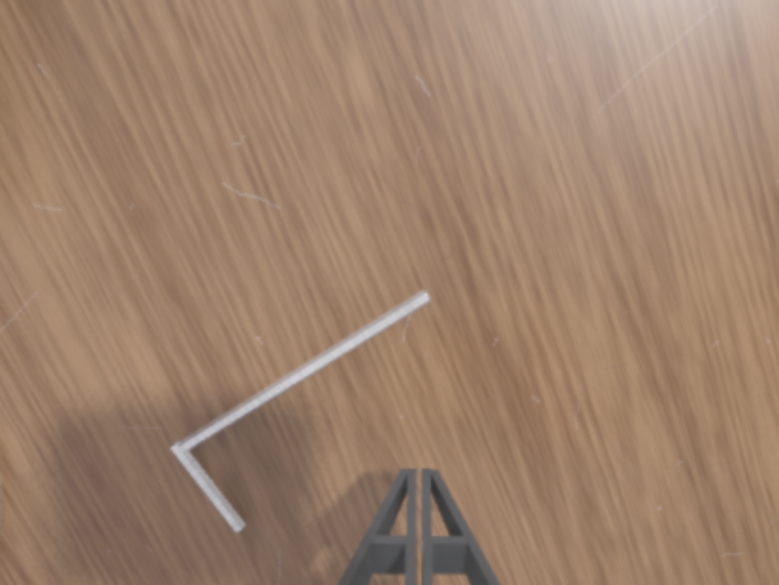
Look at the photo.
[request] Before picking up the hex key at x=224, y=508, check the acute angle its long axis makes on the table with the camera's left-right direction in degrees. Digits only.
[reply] 33
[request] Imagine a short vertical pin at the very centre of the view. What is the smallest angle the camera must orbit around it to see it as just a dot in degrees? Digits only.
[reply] 12
